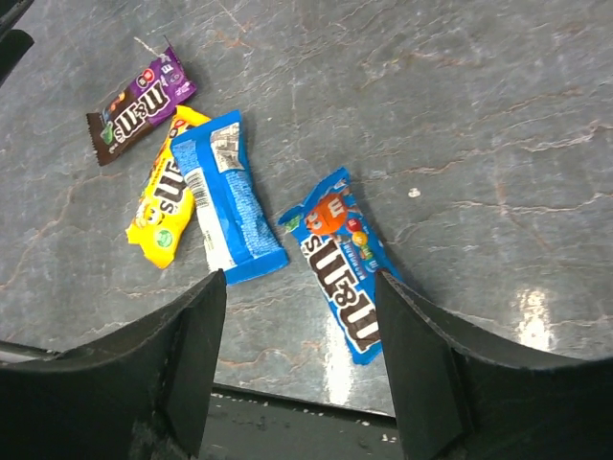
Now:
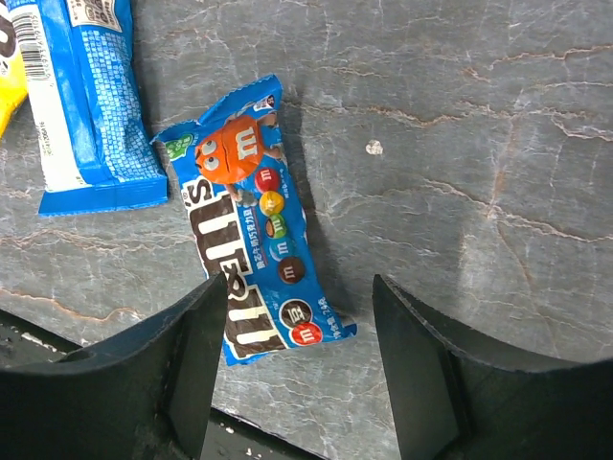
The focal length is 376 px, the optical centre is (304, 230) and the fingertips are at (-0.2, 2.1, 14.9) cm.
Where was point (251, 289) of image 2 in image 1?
[360, 294]
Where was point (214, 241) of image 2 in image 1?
[328, 270]
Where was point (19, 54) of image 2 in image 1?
[190, 196]
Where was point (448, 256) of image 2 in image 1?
[485, 245]
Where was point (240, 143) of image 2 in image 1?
[332, 208]
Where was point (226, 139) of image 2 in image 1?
[322, 209]
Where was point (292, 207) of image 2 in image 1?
[373, 239]
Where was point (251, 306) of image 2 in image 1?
[362, 306]
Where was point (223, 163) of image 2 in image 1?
[324, 222]
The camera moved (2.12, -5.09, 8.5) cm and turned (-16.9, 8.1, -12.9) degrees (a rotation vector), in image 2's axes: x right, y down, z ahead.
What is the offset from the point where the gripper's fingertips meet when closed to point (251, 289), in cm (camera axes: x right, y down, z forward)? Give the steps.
Same point in image 1: (360, 294)
Lens distortion: small
Without the rotation = (360, 294) rotated by (16.9, -8.1, 12.9) degrees = (303, 188)
Disparity in y = 188 − 289 = -101 px
Pixels from centre = 188 − 230 = -42 px
Depth = (focal length × move down − pixels from centre × move ahead) / disparity = (376 × (-5.09) − (-42) × 8.5) / (-101) = (-1913.84 − (-357)) / (-101) = -1556.84 / (-101) = 15.4 cm
Right of the camera = (x − centre x) × depth / focal length = (251 − 304) × 15.4 / 376 = -2.2 cm
Down from the camera = (y − centre y) × depth / focal length = (289 − 230) × 15.4 / 376 = 2.4 cm
Offset = (right, down, depth) − fingertips = (-2.2, 2.4, 15.4) − (-0.2, 2.1, 14.9) = (-2.0, 0.3, 0.5) cm
If I closed now, would that point be between the fingertips? yes
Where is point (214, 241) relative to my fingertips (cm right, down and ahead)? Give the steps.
Same point in image 1: (328, 270)
Lens distortion: small
Without the rotation = (328, 270) rotated by (16.9, -8.1, 12.9) degrees = (278, 157)
Disparity in y = 157 − 241 = -84 px
Pixels from centre = 157 − 230 = -73 px
Depth = (focal length × move down − pixels from centre × move ahead) / disparity = (376 × (-5.09) − (-73) × 8.5) / (-84) = (-1913.84 − (-620.5)) / (-84) = -1293.34 / (-84) = 15.4 cm
Right of the camera = (x − centre x) × depth / focal length = (214 − 304) × 15.4 / 376 = -3.7 cm
Down from the camera = (y − centre y) × depth / focal length = (241 − 230) × 15.4 / 376 = 0.5 cm
Offset = (right, down, depth) − fingertips = (-3.7, 0.5, 15.4) − (-0.2, 2.1, 14.9) = (-3.5, -1.6, 0.5) cm
If I closed now, would that point be between the fingertips? no
